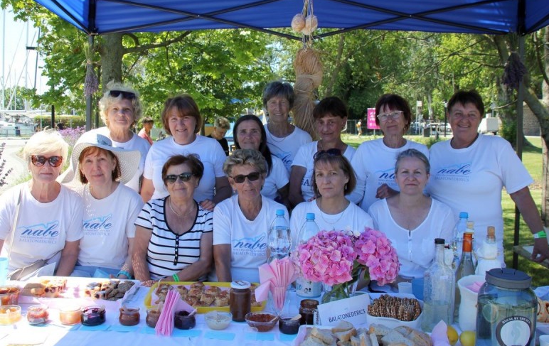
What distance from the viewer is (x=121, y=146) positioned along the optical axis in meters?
3.72

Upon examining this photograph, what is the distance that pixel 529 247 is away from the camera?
13.7ft

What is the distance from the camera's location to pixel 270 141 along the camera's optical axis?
3831 millimetres

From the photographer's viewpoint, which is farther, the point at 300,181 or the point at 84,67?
the point at 84,67

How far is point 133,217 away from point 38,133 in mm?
769

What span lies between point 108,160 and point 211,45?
21.5 ft

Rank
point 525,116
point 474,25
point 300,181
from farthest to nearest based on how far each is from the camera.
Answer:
point 525,116 > point 474,25 > point 300,181

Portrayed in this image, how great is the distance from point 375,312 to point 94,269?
1898 mm

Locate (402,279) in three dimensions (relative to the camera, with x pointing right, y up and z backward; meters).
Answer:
(0.73, -0.60, -2.61)

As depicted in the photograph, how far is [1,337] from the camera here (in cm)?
185

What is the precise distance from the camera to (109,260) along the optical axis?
299 centimetres

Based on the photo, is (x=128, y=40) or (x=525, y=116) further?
(x=525, y=116)

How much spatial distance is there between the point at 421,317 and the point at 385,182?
1398 mm

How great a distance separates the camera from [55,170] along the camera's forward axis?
2799mm

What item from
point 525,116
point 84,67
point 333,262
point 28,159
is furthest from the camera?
point 525,116

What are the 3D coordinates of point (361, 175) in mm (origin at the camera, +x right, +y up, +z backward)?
(622, -20, -3291)

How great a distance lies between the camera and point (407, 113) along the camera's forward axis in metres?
3.30

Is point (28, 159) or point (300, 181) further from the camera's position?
point (300, 181)

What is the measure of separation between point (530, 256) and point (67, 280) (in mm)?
3374

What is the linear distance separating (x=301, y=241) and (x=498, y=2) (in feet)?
10.3

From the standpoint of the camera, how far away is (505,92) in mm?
5373

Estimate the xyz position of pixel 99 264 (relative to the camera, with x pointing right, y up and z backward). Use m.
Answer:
(-1.14, -0.60, -2.99)

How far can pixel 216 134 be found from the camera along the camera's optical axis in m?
10.0
